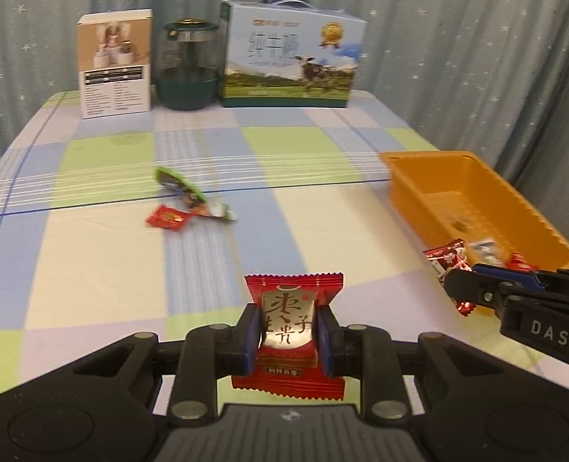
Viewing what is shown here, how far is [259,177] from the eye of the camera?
471 millimetres

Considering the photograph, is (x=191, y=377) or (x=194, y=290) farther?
(x=194, y=290)

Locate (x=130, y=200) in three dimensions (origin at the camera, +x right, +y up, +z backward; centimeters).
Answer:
(-19.2, 3.7, -39.6)

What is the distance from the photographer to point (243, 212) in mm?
414

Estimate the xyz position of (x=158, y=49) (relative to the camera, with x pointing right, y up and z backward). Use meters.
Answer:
(-0.230, 0.329, -0.528)

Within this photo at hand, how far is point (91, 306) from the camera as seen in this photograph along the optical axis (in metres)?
0.283

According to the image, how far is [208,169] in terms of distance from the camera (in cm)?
46.4

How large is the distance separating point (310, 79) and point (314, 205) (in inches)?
13.39

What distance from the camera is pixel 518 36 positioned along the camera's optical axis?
85.8cm

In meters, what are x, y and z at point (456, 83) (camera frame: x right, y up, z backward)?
(0.625, 0.536, -1.046)

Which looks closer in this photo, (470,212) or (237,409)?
(237,409)

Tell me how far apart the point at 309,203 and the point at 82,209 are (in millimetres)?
293

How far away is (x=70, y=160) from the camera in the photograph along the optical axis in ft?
1.431

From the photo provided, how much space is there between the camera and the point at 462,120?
113.2 cm

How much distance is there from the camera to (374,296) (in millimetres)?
347

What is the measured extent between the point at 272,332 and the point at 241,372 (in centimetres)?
4.4

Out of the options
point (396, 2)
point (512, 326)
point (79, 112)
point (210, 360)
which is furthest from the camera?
point (396, 2)

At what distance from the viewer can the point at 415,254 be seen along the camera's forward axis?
1.328ft

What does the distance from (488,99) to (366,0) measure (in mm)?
642

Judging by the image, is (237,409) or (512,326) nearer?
(237,409)

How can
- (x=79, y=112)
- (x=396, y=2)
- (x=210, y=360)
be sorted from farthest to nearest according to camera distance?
(x=396, y=2) > (x=79, y=112) > (x=210, y=360)

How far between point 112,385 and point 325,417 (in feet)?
0.151

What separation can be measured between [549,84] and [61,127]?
1.632 meters
